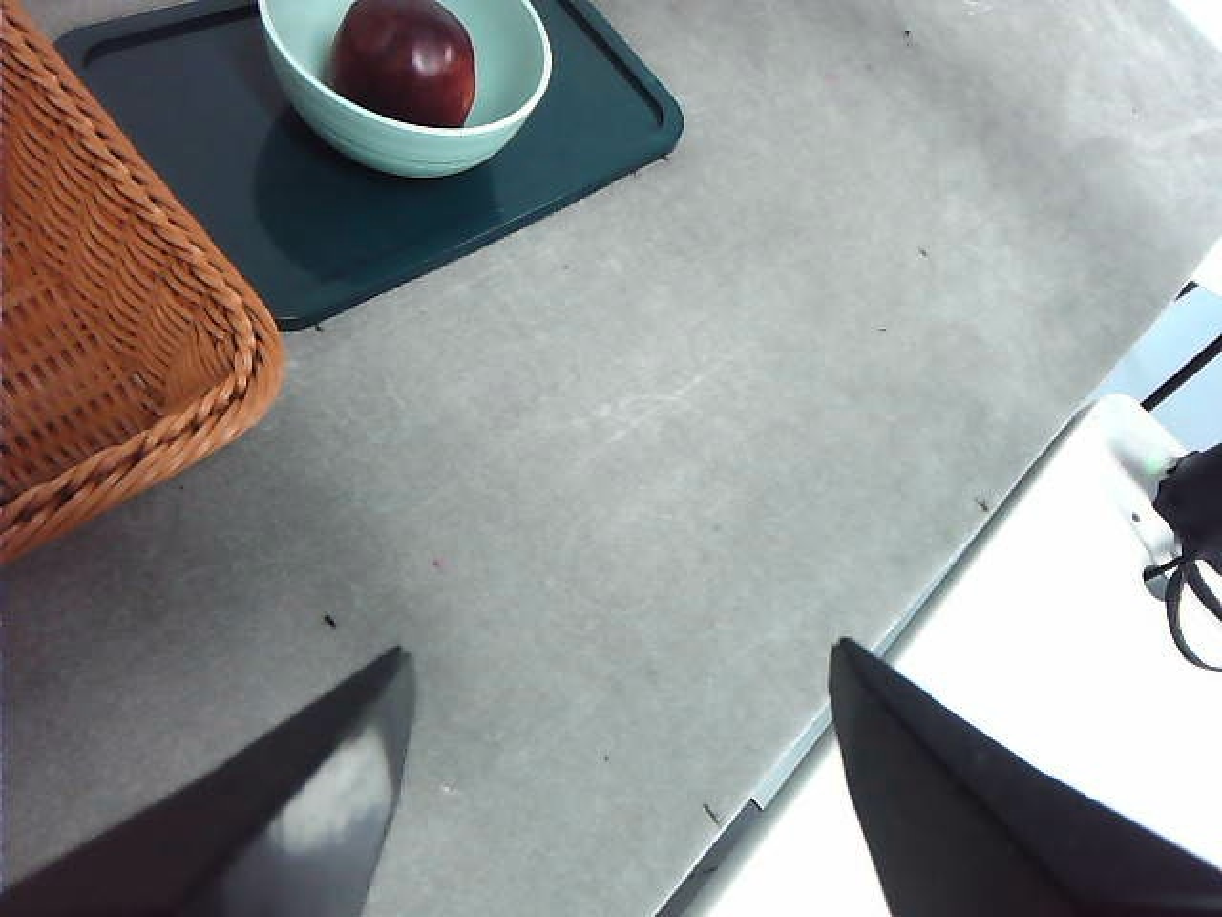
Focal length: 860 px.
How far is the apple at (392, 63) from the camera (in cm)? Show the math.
Physical span: about 5.9 cm
Opposite edges: (331, 63), (474, 63)
Apparent span = 474 - 331 = 143 px
Depth = focal length * physical span / apparent span = 860 * 5.9 / 143 = 35.5 cm
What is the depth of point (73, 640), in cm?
27.9
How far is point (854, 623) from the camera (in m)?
0.39
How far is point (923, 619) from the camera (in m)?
0.41
